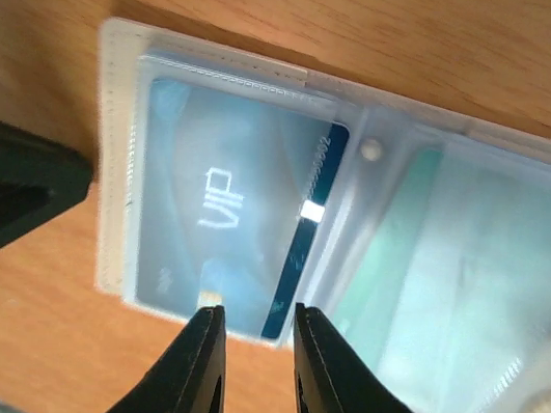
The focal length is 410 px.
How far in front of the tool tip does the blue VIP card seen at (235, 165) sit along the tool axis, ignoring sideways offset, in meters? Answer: about 0.034 meters
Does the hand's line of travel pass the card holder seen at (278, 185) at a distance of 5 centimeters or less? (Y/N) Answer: Y
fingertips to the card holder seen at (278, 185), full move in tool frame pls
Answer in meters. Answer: 0.005 meters right, 0.022 meters up and 0.031 meters forward
